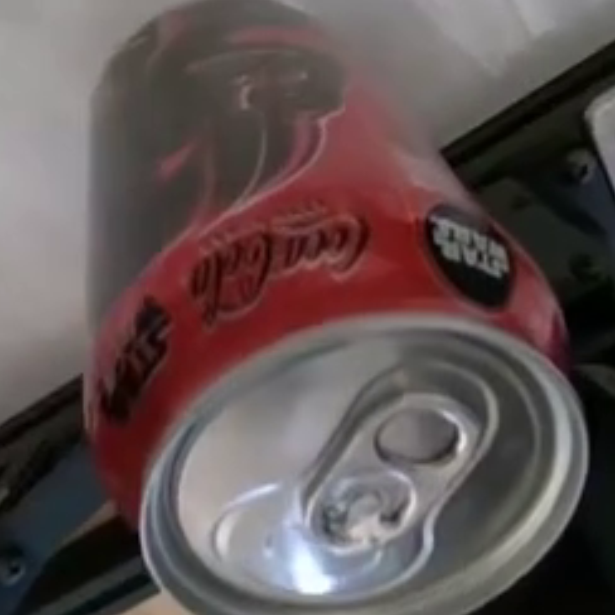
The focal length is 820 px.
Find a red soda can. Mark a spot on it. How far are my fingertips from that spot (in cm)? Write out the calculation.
Where the fingertips would meet: pixel (282, 402), depth ~ 10.9 cm
Red soda can: pixel (333, 412), depth ~ 10.0 cm
Forward = object depth - fingertip depth = 10.0 - 10.9 = -0.9 cm
Right of the fingertips ~ 0.5 cm
Down from the fingertips ~ 0.0 cm
Total distance = sqrt(forward**2 + right**2 + down**2) = sqrt((-0.9)**2 + 0.5**2 + 0.0**2) = 1.0 cm
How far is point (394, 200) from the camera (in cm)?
10.5
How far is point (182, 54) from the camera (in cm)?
16.3
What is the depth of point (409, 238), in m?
0.099
